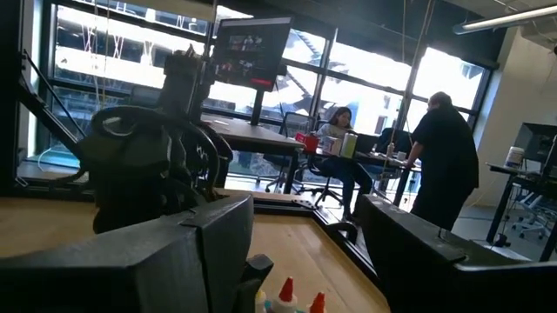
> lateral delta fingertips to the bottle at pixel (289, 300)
left by 0.2 inches
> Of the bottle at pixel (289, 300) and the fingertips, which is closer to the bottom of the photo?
the bottle at pixel (289, 300)
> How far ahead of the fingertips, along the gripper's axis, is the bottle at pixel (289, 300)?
5.5 inches
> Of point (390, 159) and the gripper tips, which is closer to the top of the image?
point (390, 159)
